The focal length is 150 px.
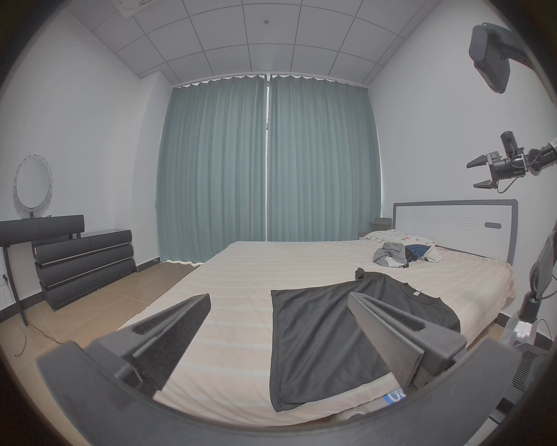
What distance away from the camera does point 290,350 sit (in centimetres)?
28.2

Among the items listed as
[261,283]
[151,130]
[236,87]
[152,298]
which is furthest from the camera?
[236,87]

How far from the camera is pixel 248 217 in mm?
1922

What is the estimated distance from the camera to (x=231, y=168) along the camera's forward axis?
1.865 metres

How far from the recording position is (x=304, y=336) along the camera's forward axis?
0.324m

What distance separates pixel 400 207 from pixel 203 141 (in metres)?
2.756

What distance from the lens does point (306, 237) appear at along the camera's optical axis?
6.483 feet

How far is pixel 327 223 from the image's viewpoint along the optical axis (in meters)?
1.974

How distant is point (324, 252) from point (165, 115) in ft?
9.764

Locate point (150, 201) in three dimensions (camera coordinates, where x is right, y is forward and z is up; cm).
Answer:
(-180.3, 171.6, 29.7)

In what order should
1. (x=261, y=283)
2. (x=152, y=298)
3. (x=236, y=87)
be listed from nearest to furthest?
1. (x=261, y=283)
2. (x=152, y=298)
3. (x=236, y=87)

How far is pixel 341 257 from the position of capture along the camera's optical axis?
3.345 ft

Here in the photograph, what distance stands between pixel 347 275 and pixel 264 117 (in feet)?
6.991

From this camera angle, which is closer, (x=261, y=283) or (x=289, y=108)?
(x=261, y=283)

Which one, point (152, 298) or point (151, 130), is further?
point (151, 130)

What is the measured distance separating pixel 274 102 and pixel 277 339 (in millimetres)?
2505

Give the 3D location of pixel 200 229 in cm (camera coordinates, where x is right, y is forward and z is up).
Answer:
(-105.9, 191.1, -9.3)

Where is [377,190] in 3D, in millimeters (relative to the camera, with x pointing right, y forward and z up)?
(1477, 1969, 487)

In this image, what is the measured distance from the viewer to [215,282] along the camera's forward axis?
625 mm

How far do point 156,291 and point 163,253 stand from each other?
967mm

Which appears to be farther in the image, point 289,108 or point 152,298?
point 289,108

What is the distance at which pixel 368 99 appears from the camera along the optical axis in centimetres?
183.7

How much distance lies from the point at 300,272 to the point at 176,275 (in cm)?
163.8
